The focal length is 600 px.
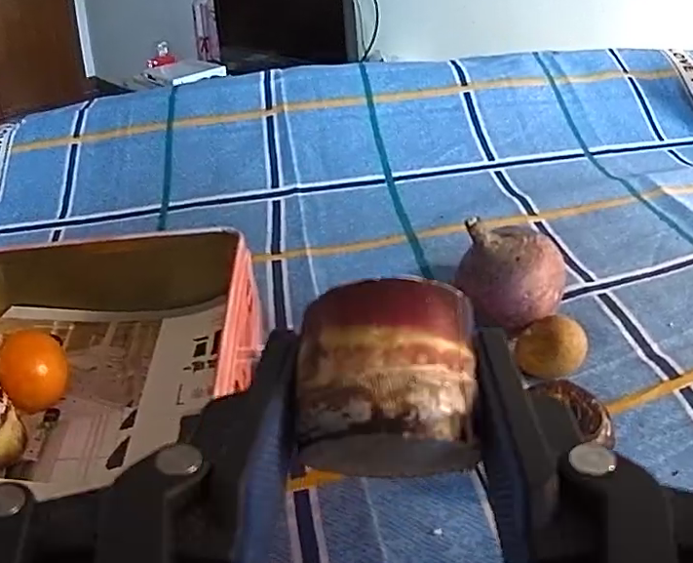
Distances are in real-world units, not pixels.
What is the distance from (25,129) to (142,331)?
0.851 feet

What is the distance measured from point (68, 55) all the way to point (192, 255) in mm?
4460

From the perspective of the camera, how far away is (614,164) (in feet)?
1.33

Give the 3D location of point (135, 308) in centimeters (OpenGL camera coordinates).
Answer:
(-10.8, -1.6, -29.4)

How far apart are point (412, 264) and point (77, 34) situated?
14.724 ft

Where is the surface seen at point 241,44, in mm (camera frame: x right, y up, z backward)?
(-391, 844, -2010)

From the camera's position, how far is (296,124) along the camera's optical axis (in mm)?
427

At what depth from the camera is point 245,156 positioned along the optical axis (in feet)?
1.36

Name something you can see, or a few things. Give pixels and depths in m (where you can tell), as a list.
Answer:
- blue checked tablecloth (362, 153): 0.416 m
- purple round fruit (513, 273): 0.237 m
- dark fruit (575, 412)
- small tan fruit (549, 344): 0.225 m

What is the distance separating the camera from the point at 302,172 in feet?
1.34

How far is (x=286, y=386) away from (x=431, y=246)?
0.789 ft

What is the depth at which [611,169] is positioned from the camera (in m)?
0.40

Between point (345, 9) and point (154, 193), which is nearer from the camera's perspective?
point (154, 193)

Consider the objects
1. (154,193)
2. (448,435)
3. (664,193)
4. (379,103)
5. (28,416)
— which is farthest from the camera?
(379,103)

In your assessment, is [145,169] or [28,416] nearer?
[28,416]

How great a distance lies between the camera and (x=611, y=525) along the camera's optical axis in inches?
2.59

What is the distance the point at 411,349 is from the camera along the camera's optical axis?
0.10m

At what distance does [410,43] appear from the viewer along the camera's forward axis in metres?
1.63
